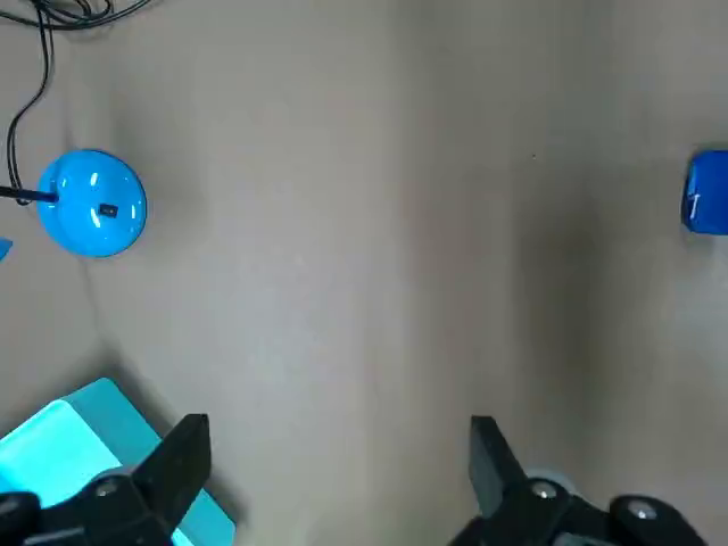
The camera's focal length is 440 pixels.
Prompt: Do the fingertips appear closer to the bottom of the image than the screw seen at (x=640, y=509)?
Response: no

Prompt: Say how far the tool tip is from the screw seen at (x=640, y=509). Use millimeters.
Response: 93 millimeters

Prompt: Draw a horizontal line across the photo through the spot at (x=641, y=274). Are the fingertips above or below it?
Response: below

